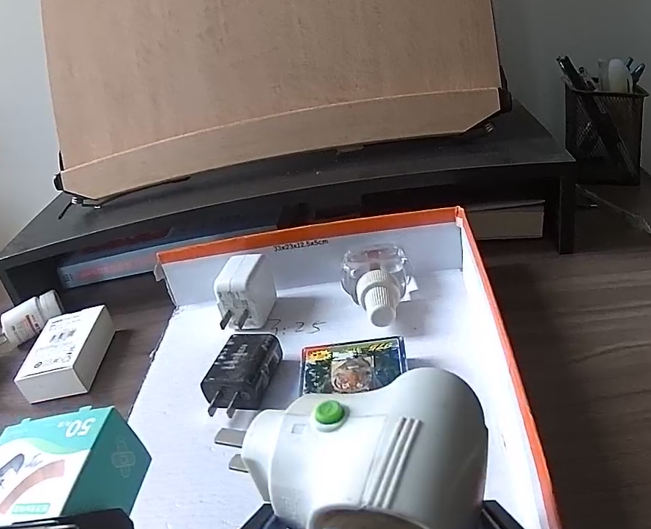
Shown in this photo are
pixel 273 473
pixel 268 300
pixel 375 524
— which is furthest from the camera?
pixel 268 300

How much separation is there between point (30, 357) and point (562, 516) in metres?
0.379

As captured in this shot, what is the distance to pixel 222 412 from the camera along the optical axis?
1.019ft

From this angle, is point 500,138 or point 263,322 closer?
point 263,322

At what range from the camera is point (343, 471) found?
0.351ft

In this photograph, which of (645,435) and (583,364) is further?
(583,364)

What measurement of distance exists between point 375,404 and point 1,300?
22.89 inches

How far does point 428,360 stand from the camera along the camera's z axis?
31.3cm

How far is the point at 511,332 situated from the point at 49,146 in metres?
0.580

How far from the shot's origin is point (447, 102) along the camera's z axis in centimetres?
40.7

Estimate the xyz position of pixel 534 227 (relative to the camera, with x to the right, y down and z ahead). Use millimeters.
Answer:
(163, -34, 412)

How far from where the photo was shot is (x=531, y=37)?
1.685 feet

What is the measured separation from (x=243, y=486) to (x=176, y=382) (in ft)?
0.358

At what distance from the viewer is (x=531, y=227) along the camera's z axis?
16.23 inches

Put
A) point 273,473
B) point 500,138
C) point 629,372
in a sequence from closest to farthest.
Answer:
point 273,473 < point 629,372 < point 500,138

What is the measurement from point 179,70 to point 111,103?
0.070m

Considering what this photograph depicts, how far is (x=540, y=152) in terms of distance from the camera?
38.1cm

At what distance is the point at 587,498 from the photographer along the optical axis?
0.691ft

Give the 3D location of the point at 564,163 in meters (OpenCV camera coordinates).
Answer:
(0.167, -0.079, 0.360)

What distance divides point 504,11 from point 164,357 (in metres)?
0.461

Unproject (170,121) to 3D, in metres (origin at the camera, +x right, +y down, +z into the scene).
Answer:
(-0.134, -0.128, 0.452)

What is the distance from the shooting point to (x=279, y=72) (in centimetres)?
43.1

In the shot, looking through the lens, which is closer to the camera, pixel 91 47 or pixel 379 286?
pixel 379 286
